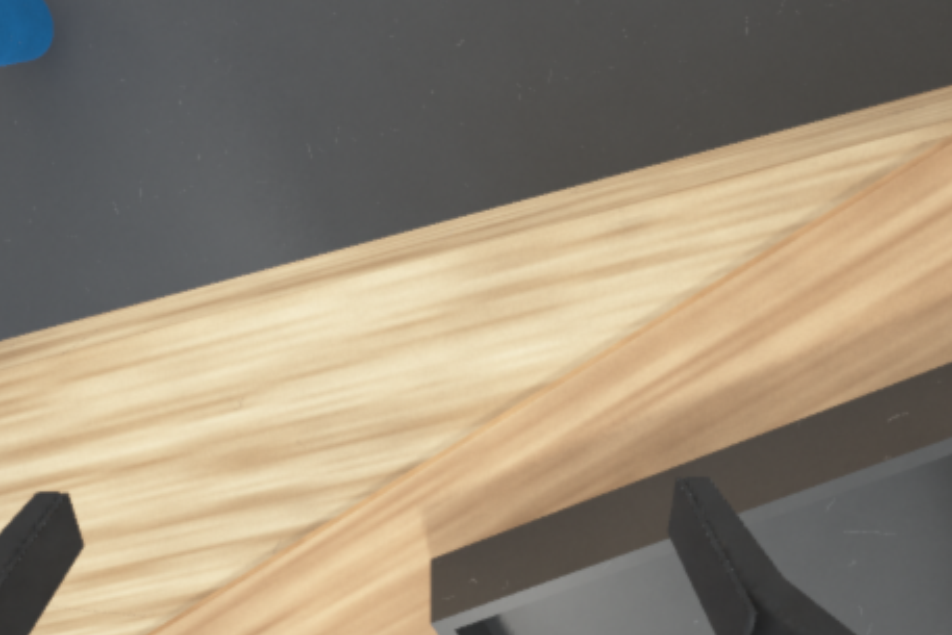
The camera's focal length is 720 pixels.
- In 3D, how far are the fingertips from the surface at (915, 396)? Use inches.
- 4.7 inches
